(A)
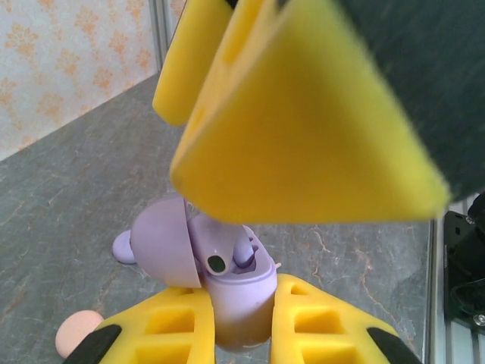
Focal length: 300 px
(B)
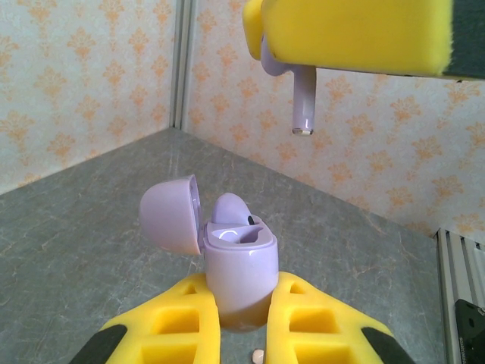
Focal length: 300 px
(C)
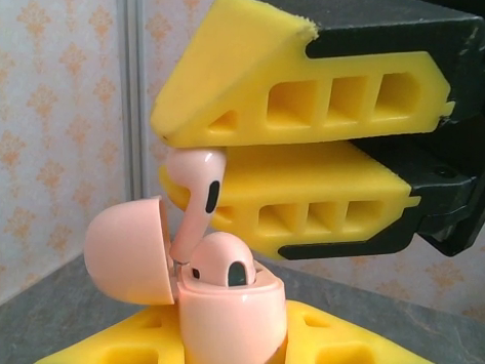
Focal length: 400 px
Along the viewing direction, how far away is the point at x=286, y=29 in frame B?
2.8 inches
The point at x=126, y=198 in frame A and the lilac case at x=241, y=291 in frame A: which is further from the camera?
The point at x=126, y=198 in frame A
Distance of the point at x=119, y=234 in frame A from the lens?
17.0 inches
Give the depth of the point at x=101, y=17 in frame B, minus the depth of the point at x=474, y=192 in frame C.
17.8 inches
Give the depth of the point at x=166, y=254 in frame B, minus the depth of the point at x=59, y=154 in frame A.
-3.5 inches
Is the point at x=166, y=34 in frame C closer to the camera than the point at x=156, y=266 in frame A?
No
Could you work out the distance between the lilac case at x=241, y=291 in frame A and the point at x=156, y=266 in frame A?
0.9 inches
